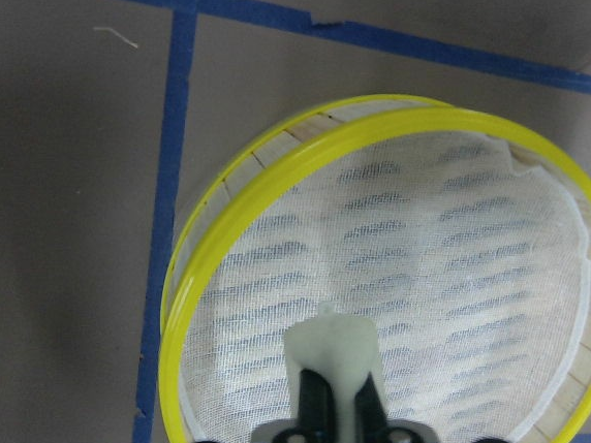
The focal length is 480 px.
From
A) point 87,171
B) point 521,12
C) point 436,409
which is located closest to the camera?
point 87,171

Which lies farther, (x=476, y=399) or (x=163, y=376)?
(x=476, y=399)

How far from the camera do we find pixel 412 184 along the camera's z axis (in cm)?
22.1

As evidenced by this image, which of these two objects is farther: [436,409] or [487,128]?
[436,409]

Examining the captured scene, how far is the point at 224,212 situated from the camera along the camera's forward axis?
17.7cm

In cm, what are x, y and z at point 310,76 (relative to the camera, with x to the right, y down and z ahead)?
(0.7, -6.8, 22.4)

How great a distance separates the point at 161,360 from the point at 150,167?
0.09m

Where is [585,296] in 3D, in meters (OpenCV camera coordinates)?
(0.151, 0.039, 0.248)

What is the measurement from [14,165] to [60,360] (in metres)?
0.10

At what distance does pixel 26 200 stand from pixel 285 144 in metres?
0.12

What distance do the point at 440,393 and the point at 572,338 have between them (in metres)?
0.08

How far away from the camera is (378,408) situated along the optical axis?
0.13 m

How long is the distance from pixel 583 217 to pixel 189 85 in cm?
19.4

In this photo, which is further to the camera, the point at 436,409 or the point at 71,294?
the point at 436,409

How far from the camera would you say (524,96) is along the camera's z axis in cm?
25.2

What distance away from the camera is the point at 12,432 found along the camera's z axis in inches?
9.65

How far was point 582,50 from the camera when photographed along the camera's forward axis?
25.1 cm

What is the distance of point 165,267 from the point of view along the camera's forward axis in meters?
0.24

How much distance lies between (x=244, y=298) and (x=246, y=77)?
0.331 feet

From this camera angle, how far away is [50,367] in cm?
23.9

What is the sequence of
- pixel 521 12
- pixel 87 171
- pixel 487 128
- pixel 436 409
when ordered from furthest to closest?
pixel 436 409 → pixel 521 12 → pixel 87 171 → pixel 487 128

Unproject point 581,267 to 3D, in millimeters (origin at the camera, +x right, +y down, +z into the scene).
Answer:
(147, 24, 244)

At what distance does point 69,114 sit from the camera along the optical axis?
0.21m
